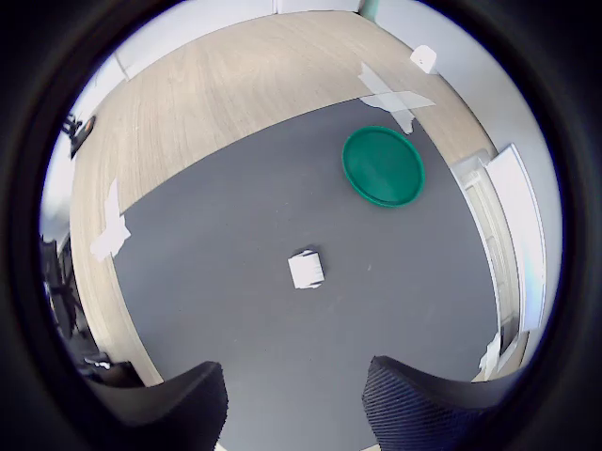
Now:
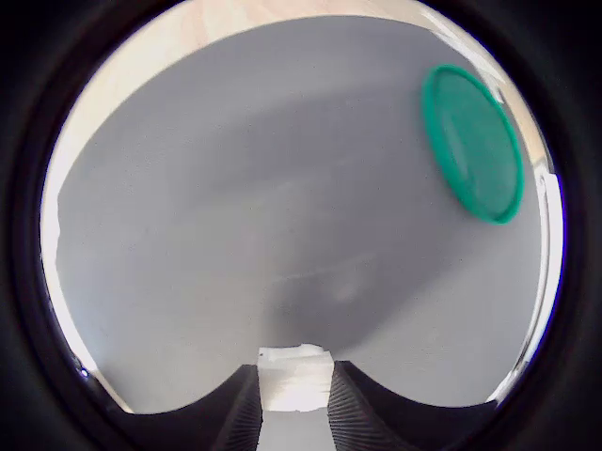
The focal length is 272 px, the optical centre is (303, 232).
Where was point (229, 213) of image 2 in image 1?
[266, 214]
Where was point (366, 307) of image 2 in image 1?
[326, 250]
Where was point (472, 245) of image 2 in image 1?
[381, 219]
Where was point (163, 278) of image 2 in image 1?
[233, 245]
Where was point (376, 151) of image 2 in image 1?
[322, 185]
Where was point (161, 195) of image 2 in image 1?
[233, 209]
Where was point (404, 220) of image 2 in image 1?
[337, 211]
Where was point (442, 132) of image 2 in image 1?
[354, 170]
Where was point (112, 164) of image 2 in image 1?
[198, 195]
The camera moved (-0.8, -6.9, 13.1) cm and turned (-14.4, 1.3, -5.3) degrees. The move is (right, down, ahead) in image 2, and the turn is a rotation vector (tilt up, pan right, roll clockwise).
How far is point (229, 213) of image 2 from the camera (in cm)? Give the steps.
In image 1: (266, 214)
Lens distortion: small
Corrected for the turn = (266, 214) rotated by (14.4, -1.3, 5.3) degrees = (263, 139)
Parallax in y = 139 − 213 = -74 px
Pixels from centre = 139 − 232 = -93 px
Depth = (focal length × move down − pixels from centre × move ahead) ÷ parallax = (272 × (-6.9) − (-93) × 13.1) ÷ (-74) = (-1876.8 − (-1218.3)) ÷ (-74) = -658.5 ÷ (-74) = 8.9 cm
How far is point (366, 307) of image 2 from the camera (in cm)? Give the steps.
In image 1: (326, 250)
Lens distortion: small
Corrected for the turn = (326, 250) rotated by (14.4, -1.3, 5.3) degrees = (321, 183)
Parallax in y = 183 − 307 = -124 px
Pixels from centre = 183 − 232 = -49 px
Depth = (focal length × move down − pixels from centre × move ahead) ÷ parallax = (272 × (-6.9) − (-49) × 13.1) ÷ (-124) = (-1876.8 − (-641.9)) ÷ (-124) = -1234.9 ÷ (-124) = 10.0 cm
